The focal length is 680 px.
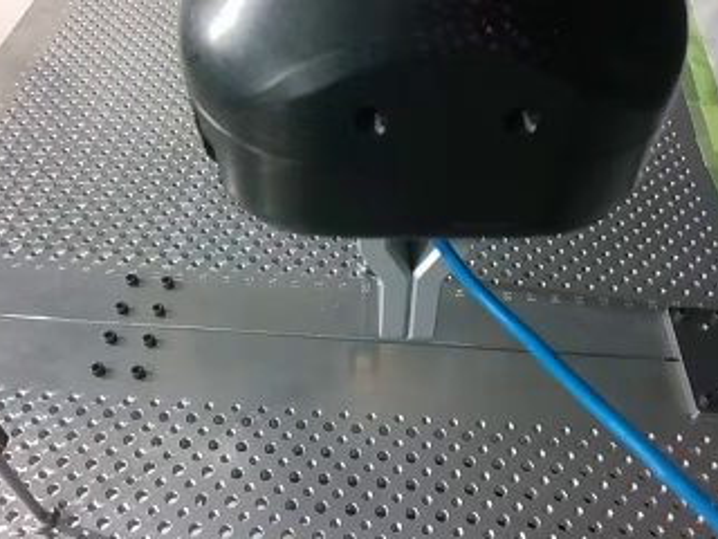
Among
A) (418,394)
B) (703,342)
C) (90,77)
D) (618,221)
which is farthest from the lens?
(90,77)

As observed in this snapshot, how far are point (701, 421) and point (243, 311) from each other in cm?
35.9

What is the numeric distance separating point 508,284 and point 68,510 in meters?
0.377

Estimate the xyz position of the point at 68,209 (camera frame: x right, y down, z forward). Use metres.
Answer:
(-0.269, -0.055, 0.633)

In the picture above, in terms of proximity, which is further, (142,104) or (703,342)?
(142,104)

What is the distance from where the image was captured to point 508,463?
0.473 m

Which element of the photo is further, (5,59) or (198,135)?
(5,59)

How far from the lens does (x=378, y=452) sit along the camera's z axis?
0.477m

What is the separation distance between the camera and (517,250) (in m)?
0.611

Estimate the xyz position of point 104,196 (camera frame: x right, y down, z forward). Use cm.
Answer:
(-24.0, -6.9, 64.7)

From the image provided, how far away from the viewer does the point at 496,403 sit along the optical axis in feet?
1.658

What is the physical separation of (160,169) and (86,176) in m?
0.070

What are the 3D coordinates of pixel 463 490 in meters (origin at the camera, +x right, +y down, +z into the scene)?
(0.071, 0.150, 0.460)

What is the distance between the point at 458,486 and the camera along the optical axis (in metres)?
0.461

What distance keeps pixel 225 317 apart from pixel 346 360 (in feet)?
0.352

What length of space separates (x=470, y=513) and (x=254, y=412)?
167 mm

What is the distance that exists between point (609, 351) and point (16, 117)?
0.629 m

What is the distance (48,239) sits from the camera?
608mm

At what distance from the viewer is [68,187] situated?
65.4 cm

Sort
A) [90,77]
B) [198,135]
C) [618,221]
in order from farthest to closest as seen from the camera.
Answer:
[90,77] > [198,135] > [618,221]

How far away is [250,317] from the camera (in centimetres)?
55.4

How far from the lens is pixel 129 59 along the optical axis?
0.802m

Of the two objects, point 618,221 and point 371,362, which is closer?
point 371,362
